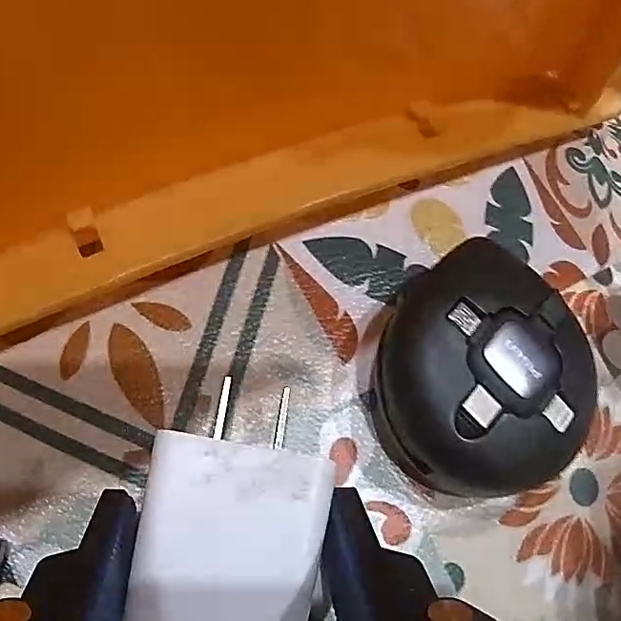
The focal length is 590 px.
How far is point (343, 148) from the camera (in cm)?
14.1
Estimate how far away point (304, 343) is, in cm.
14.2
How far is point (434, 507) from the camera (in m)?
0.13
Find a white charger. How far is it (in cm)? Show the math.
Location: (232, 520)
Edges: (141, 513), (320, 546)
Apparent size = √((320 − 141)² + (546 − 513)²) = 182 px
Real size ≈ 3.4 cm
Distance from the camera = focal length × real size ÷ apparent size = 590 × 3.4 ÷ 182 = 11.0 cm
